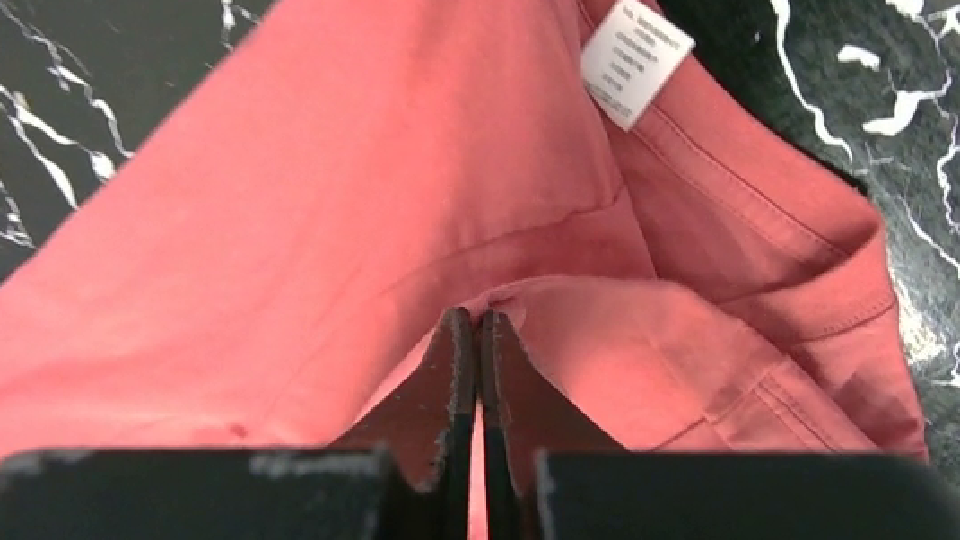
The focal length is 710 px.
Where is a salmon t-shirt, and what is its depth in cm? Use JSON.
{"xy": [401, 155], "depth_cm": 25.1}
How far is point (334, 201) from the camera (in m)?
0.27
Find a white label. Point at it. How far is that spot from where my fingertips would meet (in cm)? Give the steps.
Where the fingertips would meet: at (477, 327), depth ~ 14.9 cm
White label: at (636, 47), depth ~ 21.0 cm
Ahead = object depth - fingertip depth = 21.0 - 14.9 = 6.1 cm
Right of the fingertips ~ 4.7 cm
Down from the fingertips ~ -7.6 cm
Distance = sqrt(ahead**2 + right**2 + down**2) = sqrt(6.1**2 + 4.7**2 + (-7.6)**2) = 10.8 cm
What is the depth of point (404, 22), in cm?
23.0
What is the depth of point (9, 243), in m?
0.34
